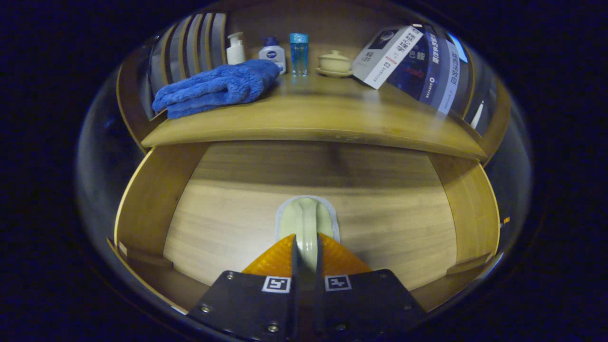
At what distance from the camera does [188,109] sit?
0.475ft

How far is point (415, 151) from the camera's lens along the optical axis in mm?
291

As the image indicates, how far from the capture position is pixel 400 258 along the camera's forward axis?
150 mm

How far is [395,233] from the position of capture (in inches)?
6.88

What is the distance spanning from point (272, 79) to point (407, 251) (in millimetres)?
336

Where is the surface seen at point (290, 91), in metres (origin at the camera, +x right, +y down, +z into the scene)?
(-0.025, -0.141, 0.192)

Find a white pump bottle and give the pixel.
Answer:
(235, 47)

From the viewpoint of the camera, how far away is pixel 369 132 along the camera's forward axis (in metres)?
0.122

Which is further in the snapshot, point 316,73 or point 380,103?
point 316,73

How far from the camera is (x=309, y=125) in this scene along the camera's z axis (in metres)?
0.125

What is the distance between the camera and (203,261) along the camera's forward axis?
14.3cm

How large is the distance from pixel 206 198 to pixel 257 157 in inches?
4.83

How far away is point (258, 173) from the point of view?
9.75 inches

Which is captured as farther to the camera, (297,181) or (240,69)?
(297,181)

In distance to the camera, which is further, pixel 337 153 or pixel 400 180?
pixel 337 153

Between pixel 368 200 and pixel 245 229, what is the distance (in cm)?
17.7

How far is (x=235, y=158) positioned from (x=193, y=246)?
0.643 ft

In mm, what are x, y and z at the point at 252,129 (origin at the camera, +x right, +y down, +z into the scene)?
(-47, -47, 122)
